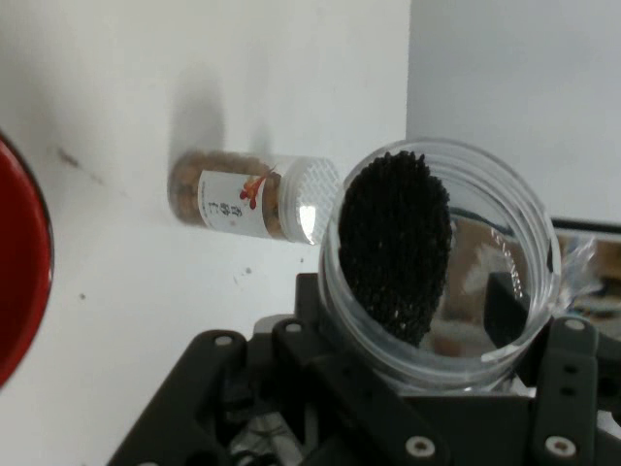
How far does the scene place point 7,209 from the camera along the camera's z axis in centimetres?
29.3

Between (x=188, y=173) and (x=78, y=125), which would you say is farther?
(x=188, y=173)

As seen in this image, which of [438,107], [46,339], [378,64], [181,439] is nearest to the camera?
[181,439]

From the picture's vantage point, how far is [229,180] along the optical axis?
42.2cm

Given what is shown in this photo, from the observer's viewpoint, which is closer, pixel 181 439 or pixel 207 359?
pixel 181 439

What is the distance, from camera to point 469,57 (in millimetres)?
924

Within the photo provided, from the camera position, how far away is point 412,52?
95.1cm

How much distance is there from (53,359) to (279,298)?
0.26 metres

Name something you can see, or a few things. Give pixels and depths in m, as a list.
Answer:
- spice jar [255, 198]: 0.409 m

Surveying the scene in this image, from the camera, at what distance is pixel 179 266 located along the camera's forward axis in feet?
1.55

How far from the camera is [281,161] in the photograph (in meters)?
0.42

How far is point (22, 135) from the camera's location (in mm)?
346

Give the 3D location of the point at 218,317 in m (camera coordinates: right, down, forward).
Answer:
(-0.082, 0.076, 0.523)

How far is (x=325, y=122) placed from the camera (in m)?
0.65

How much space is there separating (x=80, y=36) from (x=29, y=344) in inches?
7.61

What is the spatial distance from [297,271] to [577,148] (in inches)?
21.32

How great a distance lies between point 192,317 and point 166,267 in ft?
0.19

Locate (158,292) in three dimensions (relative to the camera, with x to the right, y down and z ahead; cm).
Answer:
(-11.8, 4.7, 45.6)
